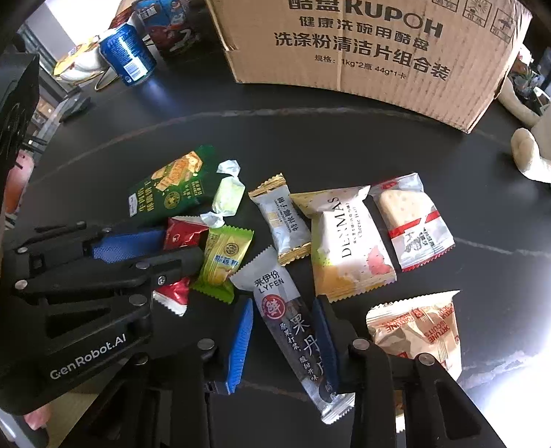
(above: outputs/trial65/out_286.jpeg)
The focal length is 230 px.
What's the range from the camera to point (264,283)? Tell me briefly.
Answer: It's roughly 4.8 inches from the lens.
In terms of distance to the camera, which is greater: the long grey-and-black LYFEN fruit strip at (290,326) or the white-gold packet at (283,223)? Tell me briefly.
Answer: The white-gold packet.
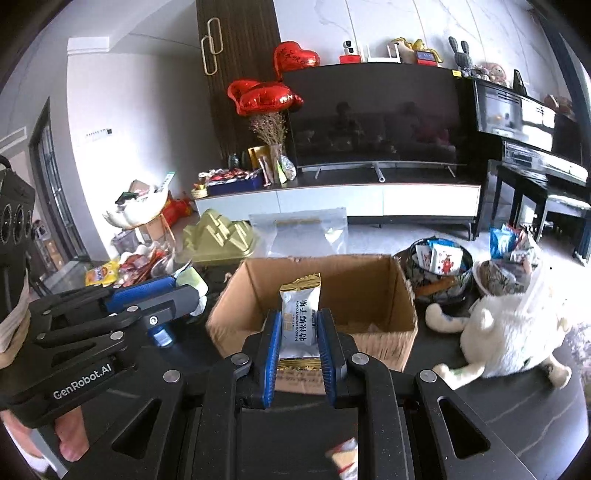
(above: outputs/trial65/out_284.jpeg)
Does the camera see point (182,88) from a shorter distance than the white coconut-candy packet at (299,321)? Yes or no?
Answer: no
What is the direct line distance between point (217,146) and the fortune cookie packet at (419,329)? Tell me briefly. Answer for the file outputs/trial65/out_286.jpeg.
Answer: About 7.6 inches, straight-line.
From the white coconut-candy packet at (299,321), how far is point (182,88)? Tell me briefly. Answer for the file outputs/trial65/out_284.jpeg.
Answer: The distance is about 142.4 inches.
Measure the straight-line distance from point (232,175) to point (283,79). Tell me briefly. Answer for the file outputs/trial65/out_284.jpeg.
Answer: Close to 30.3 inches.
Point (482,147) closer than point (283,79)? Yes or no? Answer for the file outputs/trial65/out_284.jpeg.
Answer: yes
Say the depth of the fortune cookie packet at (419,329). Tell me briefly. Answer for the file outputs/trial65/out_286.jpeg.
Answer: The fortune cookie packet at (419,329) sits about 3.4 inches away.
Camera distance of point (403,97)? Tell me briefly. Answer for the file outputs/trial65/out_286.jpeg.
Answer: Somewhere near 5.8 inches.
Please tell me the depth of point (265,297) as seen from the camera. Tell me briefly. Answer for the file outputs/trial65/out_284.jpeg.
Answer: About 15.5 inches from the camera.
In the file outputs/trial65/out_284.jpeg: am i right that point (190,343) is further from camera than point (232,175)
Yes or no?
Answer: no
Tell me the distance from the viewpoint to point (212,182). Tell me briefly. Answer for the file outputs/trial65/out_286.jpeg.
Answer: I'd say 6.4 inches.
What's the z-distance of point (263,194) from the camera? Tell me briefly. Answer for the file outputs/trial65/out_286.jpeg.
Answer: It's roughly 6.0 inches from the lens.
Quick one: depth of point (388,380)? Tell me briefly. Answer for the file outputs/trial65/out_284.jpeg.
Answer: Its depth is about 2.5 inches.
